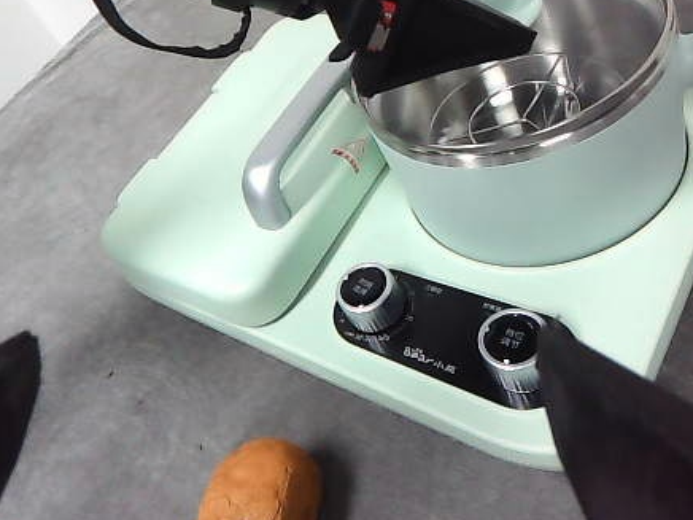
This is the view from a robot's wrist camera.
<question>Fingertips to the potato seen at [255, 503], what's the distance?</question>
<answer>27.5 cm</answer>
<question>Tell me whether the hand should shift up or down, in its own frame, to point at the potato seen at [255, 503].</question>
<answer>down</answer>
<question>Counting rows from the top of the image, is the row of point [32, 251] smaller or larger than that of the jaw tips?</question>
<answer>smaller</answer>
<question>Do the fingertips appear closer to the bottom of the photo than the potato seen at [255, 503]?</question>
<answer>no</answer>
